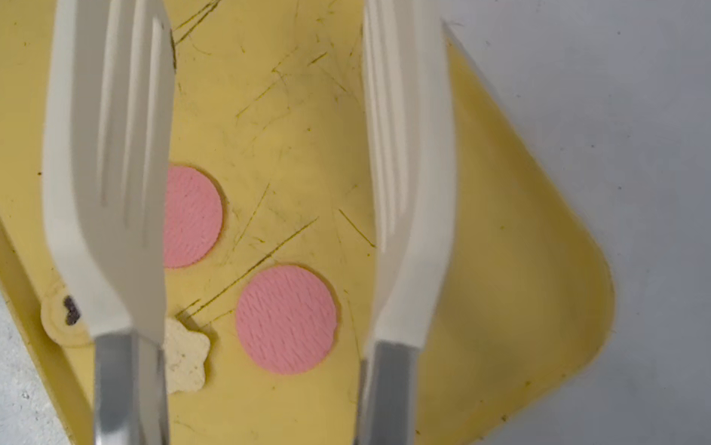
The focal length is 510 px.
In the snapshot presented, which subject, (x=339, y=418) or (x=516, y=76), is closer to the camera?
(x=339, y=418)

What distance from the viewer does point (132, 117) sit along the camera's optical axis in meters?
0.090

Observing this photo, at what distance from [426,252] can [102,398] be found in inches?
1.98

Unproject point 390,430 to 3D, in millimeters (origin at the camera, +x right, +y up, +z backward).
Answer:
(4, -26, -69)

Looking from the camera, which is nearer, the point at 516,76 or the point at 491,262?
the point at 491,262

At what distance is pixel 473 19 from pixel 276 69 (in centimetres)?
9.4

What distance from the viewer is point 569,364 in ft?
0.725

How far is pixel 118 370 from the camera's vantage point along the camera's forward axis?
0.068m

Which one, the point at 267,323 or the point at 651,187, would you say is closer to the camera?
the point at 267,323

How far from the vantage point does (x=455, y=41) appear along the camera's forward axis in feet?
0.828

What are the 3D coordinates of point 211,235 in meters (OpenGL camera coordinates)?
(-0.064, -0.005, -0.215)

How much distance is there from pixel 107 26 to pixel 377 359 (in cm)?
7.2

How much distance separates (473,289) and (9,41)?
0.803ft

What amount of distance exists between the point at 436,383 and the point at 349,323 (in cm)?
4.2

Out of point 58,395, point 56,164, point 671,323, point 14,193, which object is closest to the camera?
point 56,164

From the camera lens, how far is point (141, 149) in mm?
92

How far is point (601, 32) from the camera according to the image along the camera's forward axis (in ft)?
0.856

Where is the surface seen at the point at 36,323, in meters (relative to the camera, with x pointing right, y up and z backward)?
(-0.138, -0.041, -0.196)

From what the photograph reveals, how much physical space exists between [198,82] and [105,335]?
184 millimetres

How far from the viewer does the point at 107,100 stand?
83mm

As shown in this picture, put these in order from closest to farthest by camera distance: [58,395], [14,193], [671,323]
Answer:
1. [58,395]
2. [14,193]
3. [671,323]

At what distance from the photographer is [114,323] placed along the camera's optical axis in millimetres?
69

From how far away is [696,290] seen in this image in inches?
9.57
